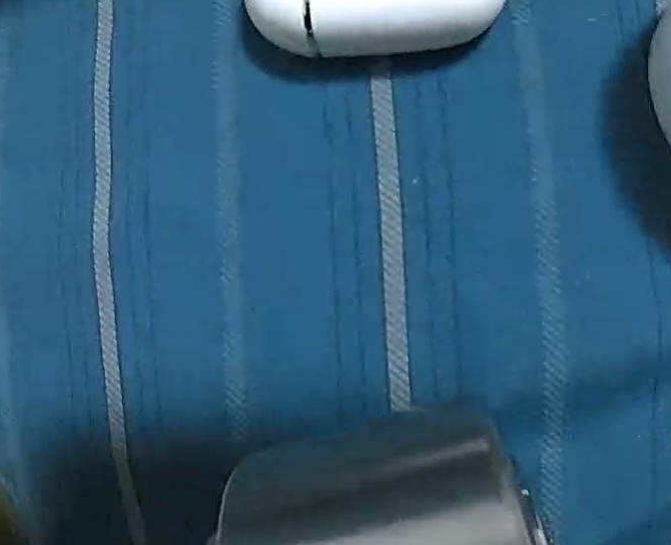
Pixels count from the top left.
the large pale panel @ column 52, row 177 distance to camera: not visible
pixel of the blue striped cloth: column 308, row 250
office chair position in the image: no office chair in this image
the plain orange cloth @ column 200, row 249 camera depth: not visible
